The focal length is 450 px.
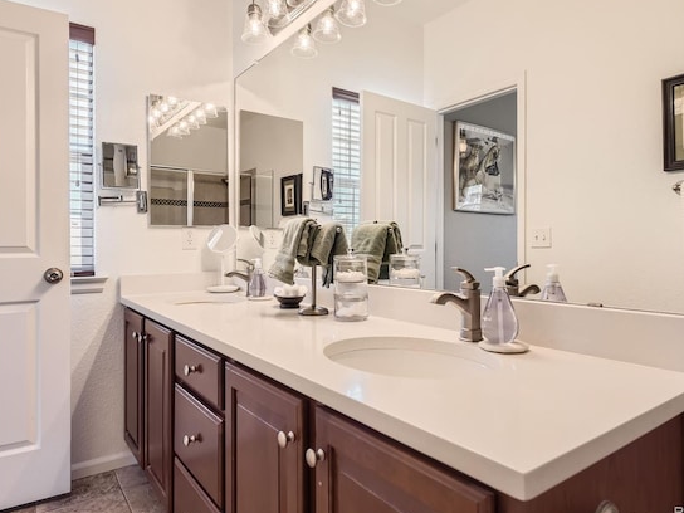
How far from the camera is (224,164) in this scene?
2465 mm

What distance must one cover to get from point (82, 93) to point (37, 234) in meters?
0.71

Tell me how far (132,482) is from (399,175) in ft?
5.82

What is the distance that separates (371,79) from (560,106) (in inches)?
30.9

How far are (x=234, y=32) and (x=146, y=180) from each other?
3.18 ft

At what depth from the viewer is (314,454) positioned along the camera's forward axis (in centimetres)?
79

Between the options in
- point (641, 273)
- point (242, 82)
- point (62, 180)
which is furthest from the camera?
point (242, 82)

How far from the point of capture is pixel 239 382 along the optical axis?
1048 millimetres

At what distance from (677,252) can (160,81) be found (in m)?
2.26

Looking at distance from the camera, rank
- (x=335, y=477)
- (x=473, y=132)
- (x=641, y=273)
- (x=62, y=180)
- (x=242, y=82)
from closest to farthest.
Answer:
(x=335, y=477)
(x=641, y=273)
(x=473, y=132)
(x=62, y=180)
(x=242, y=82)

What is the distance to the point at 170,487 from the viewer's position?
1.51 meters

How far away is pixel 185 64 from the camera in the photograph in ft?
7.63

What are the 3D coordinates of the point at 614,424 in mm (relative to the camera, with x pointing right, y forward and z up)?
(355, 573, -219)

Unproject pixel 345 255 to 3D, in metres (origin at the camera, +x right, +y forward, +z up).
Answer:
(0.01, 1.58, 0.00)

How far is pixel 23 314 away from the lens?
177 centimetres

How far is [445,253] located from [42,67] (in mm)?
1714

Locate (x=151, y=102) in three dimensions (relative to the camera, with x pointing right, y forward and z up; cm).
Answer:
(-93, 221, 76)

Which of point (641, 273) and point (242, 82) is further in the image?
point (242, 82)

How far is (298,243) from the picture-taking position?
1.59 m

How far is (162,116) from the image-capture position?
2242 mm

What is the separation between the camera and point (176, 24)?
7.53ft

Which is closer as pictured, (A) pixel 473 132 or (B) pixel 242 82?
(A) pixel 473 132

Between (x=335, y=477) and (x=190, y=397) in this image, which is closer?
(x=335, y=477)
